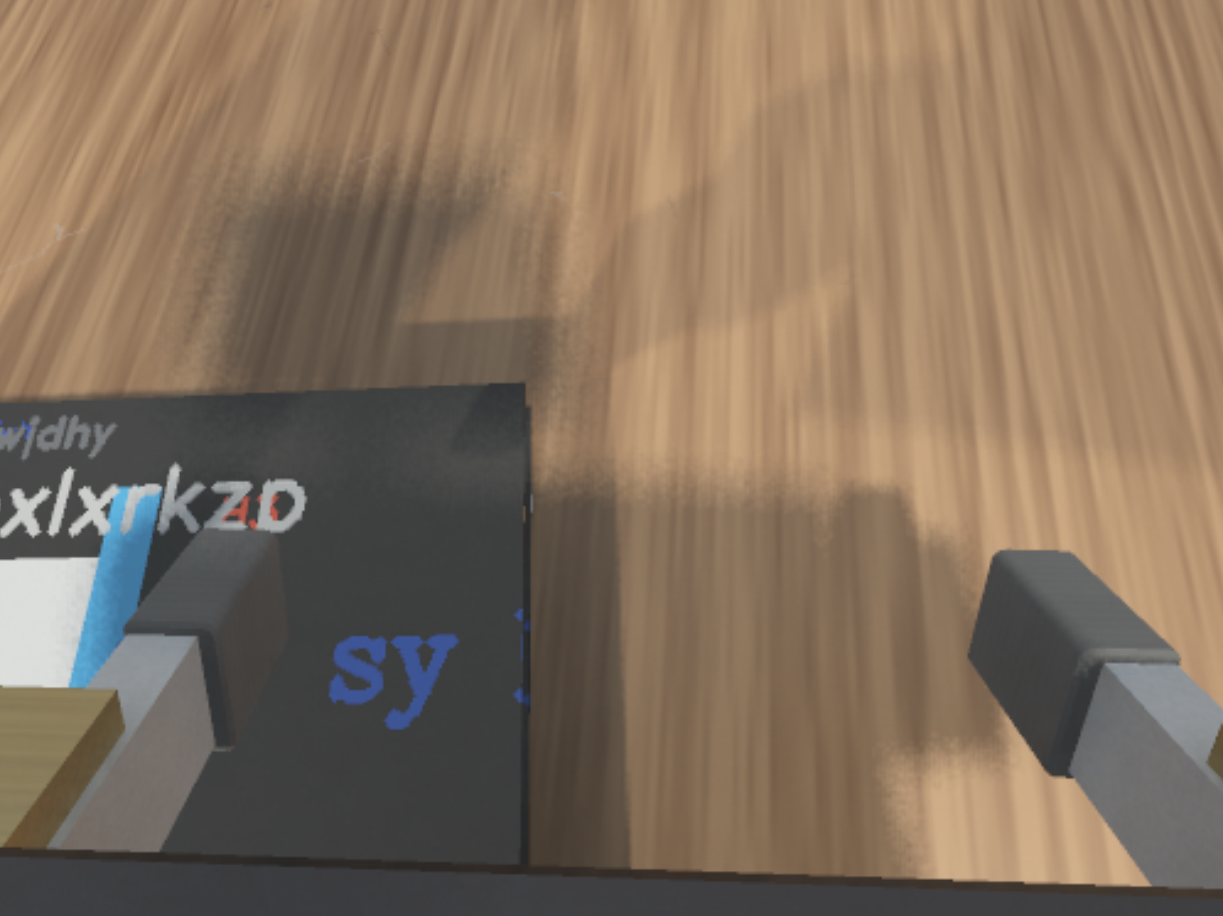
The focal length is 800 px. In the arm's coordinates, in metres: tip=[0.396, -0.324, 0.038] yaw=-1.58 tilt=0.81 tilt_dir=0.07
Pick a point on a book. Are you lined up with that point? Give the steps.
Book: pixel (369, 585)
Where the gripper would land if lowered straight down: (627, 632)
Error right in the image ≈ -0.042 m
Error up in the image ≈ 0.006 m
Image right, in the arm's axes = (cos(yaw), sin(yaw)) = (cos(-1.58), sin(-1.58)) = (-0.009, -1.000)
Image up, in the arm's axes = (-sin(yaw), cos(yaw)) = (1.000, -0.009)
Move = error right × image right + error up × image up = -0.042 × (-0.009, -1.000) + 0.006 × (1.000, -0.009) = (0.006, 0.042) m
Target = tip + move = (0.396, -0.324) + (0.006, 0.042) = (0.402, -0.282) m
Length of the move = √(0.006² + 0.042²) = 0.042 m
Lined up (within 0.02 m)? 0.042 ≥ 0.02, so no
